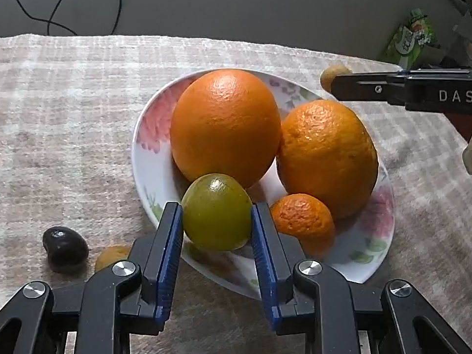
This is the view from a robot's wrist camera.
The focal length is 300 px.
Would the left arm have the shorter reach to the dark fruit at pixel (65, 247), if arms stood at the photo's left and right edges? yes
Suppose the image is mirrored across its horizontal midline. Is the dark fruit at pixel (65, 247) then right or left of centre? left
